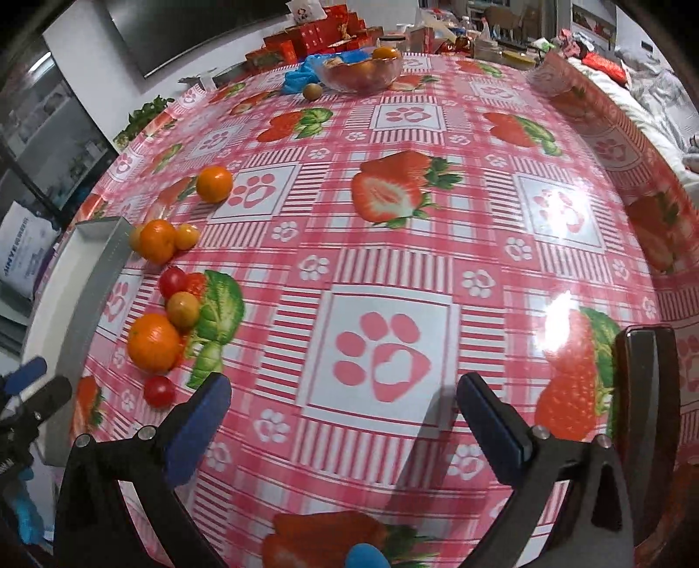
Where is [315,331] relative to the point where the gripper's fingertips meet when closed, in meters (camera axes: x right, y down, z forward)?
(-0.016, -0.019, 0.013)

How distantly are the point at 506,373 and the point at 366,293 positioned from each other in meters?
0.086

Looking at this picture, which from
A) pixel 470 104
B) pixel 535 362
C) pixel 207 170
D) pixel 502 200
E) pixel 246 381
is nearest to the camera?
pixel 535 362

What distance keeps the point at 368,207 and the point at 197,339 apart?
0.144m

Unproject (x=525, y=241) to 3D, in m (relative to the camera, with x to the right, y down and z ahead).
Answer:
(0.118, -0.037, 0.141)

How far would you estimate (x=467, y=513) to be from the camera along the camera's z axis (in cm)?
8.5

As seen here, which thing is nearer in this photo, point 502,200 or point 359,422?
point 359,422

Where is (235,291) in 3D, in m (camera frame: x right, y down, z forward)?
(-0.070, -0.005, 0.166)

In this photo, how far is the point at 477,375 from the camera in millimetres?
98

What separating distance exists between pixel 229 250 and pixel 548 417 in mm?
228

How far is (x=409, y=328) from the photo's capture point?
13.2 cm

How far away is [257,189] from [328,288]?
0.406ft

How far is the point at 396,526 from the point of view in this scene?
0.090 m

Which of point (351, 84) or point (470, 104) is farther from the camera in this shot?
point (351, 84)

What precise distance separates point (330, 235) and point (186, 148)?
327 mm

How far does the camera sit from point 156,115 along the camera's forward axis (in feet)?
3.482

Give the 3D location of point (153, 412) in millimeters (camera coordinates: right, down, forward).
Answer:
(-129, 78, 138)

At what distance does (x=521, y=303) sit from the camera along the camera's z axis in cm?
12.5

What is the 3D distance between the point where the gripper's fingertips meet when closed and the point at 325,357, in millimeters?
13

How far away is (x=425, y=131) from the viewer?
0.681ft

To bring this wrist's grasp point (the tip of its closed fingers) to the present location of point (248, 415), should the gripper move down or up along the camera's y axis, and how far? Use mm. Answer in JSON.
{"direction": "down", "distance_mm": 26}

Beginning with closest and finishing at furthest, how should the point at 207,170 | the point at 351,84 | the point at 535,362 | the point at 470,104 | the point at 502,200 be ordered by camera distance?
the point at 535,362 → the point at 502,200 → the point at 207,170 → the point at 470,104 → the point at 351,84

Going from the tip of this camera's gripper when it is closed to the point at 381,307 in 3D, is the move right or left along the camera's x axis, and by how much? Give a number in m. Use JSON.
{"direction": "right", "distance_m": 0.019}

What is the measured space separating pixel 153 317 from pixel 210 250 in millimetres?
71

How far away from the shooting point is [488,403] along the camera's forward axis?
80 mm

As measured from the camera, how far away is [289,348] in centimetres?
14.1
